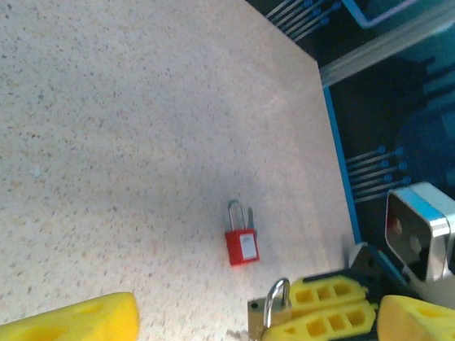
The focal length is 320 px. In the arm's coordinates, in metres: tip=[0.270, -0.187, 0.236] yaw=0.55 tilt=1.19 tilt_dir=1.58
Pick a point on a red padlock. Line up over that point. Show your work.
Red padlock: pixel (241, 240)
Where the gripper would land: (8, 329)
Gap right in the picture ≈ 0.215 m
Gap up in the picture ≈ 0.114 m
Picture right, in the arm's axes = (cos(yaw), sin(yaw)) = (cos(0.55), sin(0.55)) = (0.853, 0.523)
Picture up, in the arm's axes = (-sin(yaw), cos(yaw)) = (-0.523, 0.853)
Move = gap right × picture right + gap up × picture up = 0.215 × (0.853, 0.523) + 0.114 × (-0.523, 0.853) = (0.124, 0.210) m
New position = tip + move = (0.270, -0.187) + (0.124, 0.210) = (0.394, 0.023) m
Distance to move = √(0.124² + 0.210²) = 0.244 m
Lined up already (within 0.02 m)? 0.244 ≥ 0.02, so no
